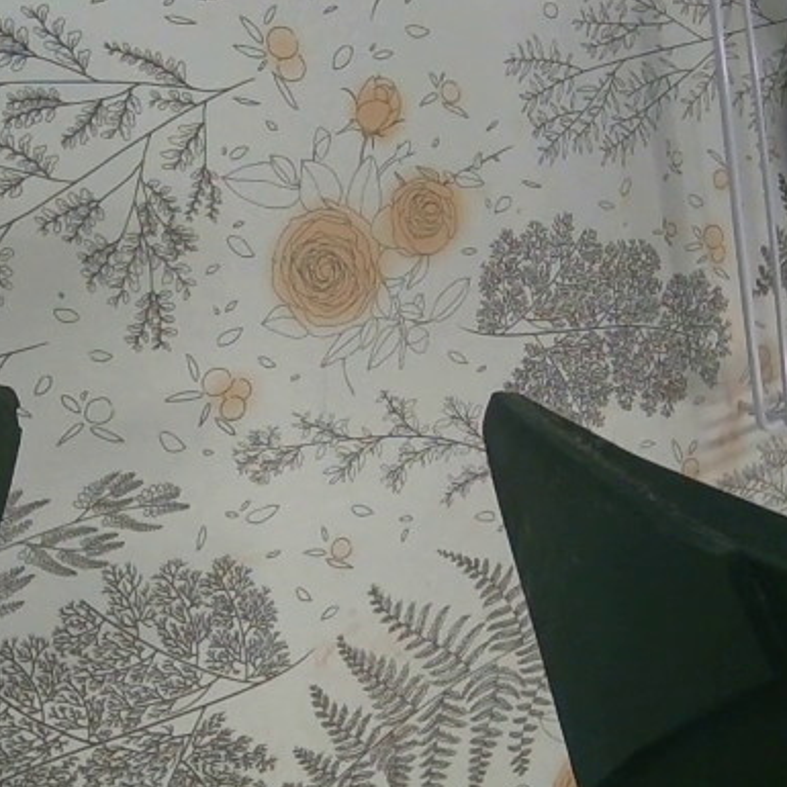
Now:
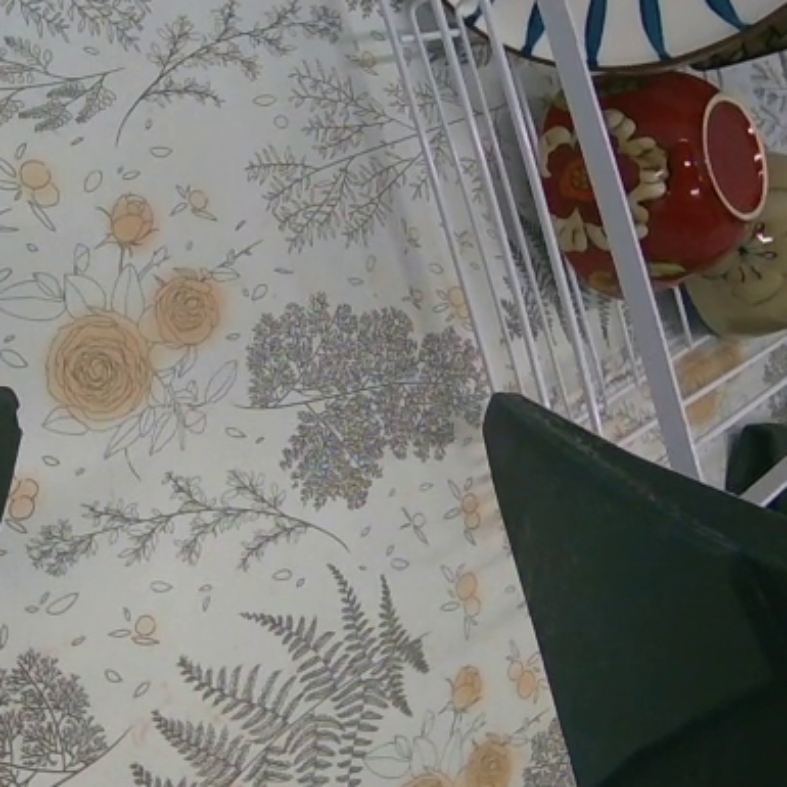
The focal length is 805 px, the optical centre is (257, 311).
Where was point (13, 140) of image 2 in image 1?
[263, 0]
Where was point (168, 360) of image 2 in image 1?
[398, 269]
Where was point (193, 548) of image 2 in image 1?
[398, 475]
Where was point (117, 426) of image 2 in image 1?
[338, 333]
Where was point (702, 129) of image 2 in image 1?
out of view
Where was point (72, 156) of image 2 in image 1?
[323, 26]
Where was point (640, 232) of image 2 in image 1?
out of view
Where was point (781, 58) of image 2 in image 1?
out of view
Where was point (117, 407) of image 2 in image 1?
[340, 313]
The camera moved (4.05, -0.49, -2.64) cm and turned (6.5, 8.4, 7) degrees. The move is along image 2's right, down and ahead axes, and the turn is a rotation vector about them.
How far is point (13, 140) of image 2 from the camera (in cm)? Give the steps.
In image 1: (263, 0)
Lens distortion: small
Corrected for the turn = (263, 0) rotated by (-6.5, -8.4, -7) degrees = (115, 106)
Parallax in x = 115 - 13 = 102 px
Pixels from centre = 115 - 257 = -142 px
Depth = (focal length * move right - pixels from centre * move ahead) / parallax = (805 * 4.05 - (-142) * (-2.64)) / 102 = (3260.25 - 374.88) / 102 = 2885.37 / 102 = 28.3 cm
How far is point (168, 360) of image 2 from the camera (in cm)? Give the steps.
In image 1: (398, 269)
Lens distortion: small
Corrected for the turn = (398, 269) rotated by (-6.5, -8.4, -7) degrees = (278, 351)
Parallax in x = 278 - 168 = 110 px
Pixels from centre = 278 - 257 = 21 px
Depth = (focal length * move right - pixels from centre * move ahead) / parallax = (805 * 4.05 - 21 * (-2.64)) / 110 = (3260.25 - (-55.44)) / 110 = 3315.69 / 110 = 30.1 cm
